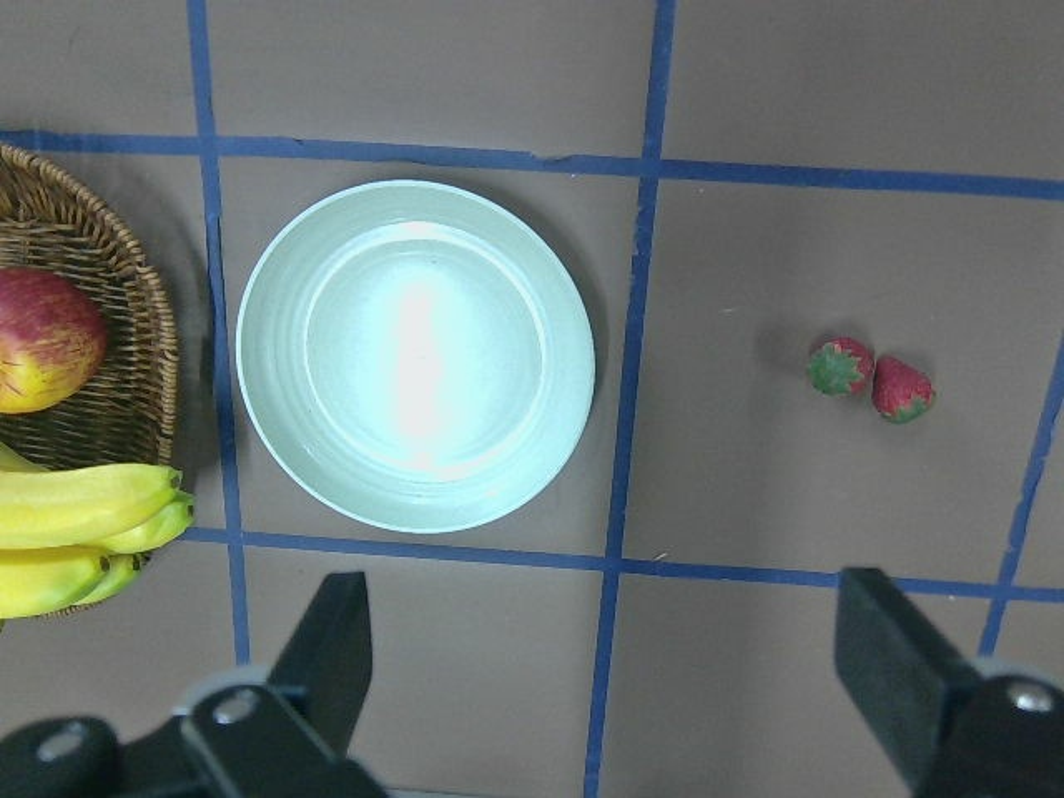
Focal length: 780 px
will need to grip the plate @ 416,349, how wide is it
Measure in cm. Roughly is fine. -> 19
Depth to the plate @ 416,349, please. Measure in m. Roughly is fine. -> 0.44
